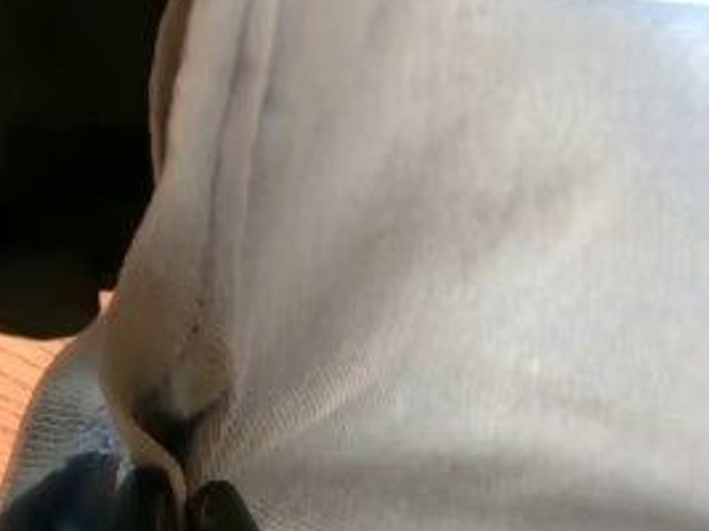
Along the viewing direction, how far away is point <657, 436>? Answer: Somewhere near 9.1 in.
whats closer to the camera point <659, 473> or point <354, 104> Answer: point <354, 104>
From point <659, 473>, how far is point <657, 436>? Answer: 0.4 in
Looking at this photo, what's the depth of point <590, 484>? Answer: Somewhere near 8.8 in.
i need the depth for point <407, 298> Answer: The camera is 7.9 in from point <407, 298>.
